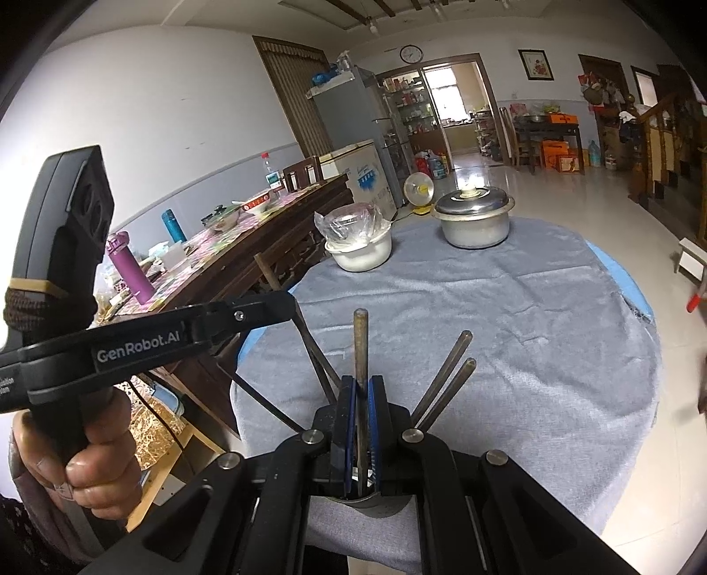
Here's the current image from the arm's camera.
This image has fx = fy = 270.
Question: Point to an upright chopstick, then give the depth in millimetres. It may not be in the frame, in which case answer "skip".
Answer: column 361, row 344, 130 mm

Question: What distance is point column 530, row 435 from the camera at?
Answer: 249 mm

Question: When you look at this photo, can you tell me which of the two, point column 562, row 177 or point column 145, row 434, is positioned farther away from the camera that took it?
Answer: point column 562, row 177

